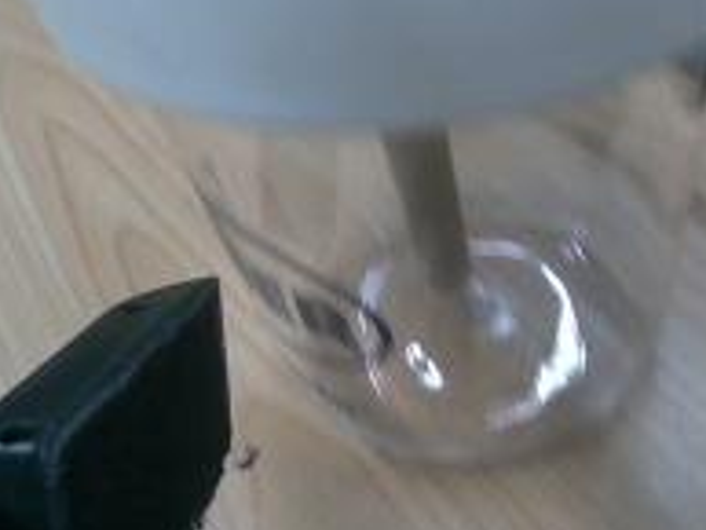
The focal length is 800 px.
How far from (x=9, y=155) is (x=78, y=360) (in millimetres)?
155

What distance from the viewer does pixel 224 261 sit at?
0.590 ft

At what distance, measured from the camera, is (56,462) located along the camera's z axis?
65mm

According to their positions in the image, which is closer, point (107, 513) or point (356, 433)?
point (107, 513)

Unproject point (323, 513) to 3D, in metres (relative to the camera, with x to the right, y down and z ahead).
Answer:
(-0.005, 0.043, 0.138)

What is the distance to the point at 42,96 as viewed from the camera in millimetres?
231

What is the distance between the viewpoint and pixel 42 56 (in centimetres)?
24.2

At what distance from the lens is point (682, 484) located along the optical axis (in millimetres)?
128

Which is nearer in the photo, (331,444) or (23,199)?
(331,444)

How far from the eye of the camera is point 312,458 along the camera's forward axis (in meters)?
0.14

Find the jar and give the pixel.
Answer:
[462, 217]

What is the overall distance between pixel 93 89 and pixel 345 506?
5.66 inches

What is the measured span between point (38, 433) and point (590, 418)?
0.10 meters

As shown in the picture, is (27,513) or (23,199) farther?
(23,199)

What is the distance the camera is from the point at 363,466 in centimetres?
14.2

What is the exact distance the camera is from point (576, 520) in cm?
12.8

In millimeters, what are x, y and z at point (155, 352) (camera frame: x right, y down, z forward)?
(-18, 8, 79)
